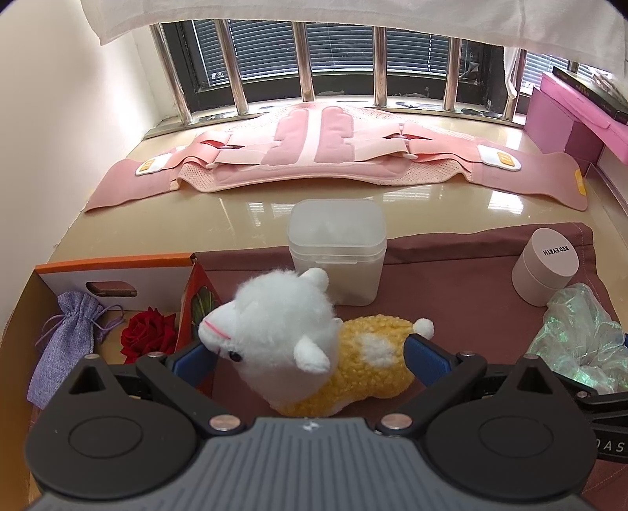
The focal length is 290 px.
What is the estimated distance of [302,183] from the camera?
35.2 cm

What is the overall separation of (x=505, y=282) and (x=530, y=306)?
3.5 cm

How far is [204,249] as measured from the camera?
306 mm

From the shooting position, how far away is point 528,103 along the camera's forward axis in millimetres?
406

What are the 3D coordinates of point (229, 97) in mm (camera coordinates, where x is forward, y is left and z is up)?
(561, 183, 371)

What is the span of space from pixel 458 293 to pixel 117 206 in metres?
0.483

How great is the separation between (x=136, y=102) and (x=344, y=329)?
676 millimetres

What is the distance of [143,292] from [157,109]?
0.598 meters

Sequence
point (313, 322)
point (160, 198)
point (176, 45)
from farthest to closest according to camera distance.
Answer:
point (176, 45)
point (160, 198)
point (313, 322)

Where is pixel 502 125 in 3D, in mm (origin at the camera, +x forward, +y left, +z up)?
(428, -363, 264)

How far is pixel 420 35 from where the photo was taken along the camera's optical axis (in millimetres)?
424

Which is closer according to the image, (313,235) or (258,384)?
(258,384)

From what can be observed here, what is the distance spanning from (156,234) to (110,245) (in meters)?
0.082

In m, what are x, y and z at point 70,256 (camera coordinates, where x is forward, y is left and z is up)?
(0.338, 0.372, 0.012)

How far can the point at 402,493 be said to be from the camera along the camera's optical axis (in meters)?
0.038

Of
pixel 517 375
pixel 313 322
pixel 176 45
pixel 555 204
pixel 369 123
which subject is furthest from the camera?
pixel 176 45

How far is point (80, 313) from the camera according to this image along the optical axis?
219 mm

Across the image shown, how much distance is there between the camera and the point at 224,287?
25.8 centimetres

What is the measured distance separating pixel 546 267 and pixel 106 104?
2.399ft

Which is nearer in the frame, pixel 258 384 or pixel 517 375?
pixel 517 375

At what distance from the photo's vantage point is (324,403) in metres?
0.154

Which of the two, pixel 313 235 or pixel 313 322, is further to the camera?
pixel 313 235

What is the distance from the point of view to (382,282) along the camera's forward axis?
249 mm
